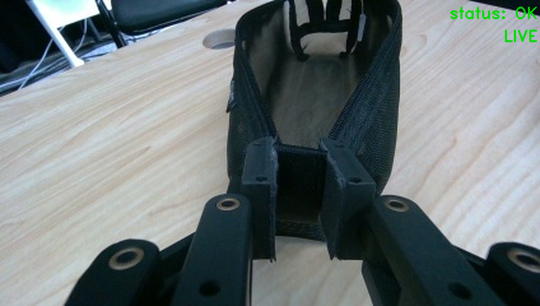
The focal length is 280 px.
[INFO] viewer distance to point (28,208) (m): 0.189
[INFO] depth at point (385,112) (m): 0.134
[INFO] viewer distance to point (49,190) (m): 0.198
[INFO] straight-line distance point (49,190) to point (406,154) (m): 0.254
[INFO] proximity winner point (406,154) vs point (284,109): point (406,154)
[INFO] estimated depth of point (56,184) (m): 0.201
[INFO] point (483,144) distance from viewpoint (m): 0.186
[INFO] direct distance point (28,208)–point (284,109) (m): 0.196
